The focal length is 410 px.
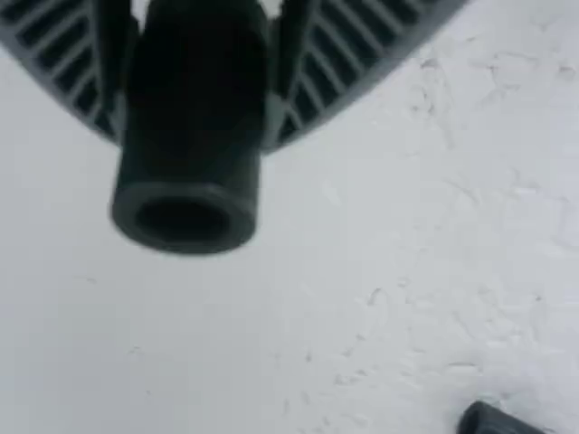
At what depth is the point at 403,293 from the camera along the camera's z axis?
24.6cm

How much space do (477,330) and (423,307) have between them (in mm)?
32

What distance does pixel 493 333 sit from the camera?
9.44 inches

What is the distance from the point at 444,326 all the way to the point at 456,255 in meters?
0.04

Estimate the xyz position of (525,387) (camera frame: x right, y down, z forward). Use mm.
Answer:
(137, 100, 234)

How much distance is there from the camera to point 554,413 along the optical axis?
23.1cm

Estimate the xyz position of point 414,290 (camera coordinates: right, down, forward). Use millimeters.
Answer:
(78, 48, 246)

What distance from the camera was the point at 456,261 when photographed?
0.25 metres

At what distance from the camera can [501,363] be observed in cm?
23.7

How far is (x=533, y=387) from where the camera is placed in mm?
233

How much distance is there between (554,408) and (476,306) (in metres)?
0.07

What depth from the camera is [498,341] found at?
9.40 inches

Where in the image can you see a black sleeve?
[185,154]

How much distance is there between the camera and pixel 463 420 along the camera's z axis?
231 millimetres
